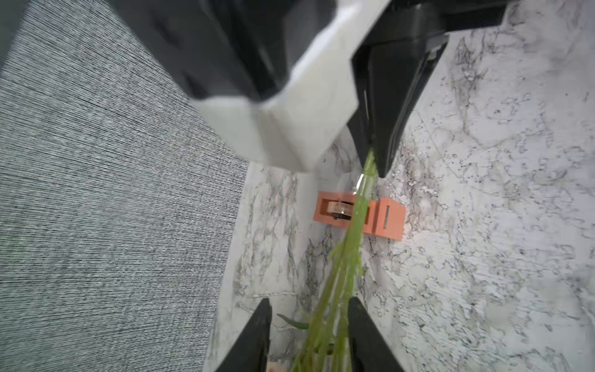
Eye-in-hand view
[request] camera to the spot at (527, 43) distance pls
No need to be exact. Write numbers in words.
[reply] Twenty-three centimetres
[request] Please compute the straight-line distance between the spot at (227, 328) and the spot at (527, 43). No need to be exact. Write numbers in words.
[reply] Sixty-four centimetres
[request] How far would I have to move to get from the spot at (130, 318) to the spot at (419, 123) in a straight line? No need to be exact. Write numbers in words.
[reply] Sixty-six centimetres
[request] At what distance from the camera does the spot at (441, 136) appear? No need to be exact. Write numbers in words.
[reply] Twenty-seven centimetres
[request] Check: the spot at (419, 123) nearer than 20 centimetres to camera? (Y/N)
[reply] N
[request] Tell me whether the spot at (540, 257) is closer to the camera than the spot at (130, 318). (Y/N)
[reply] Y
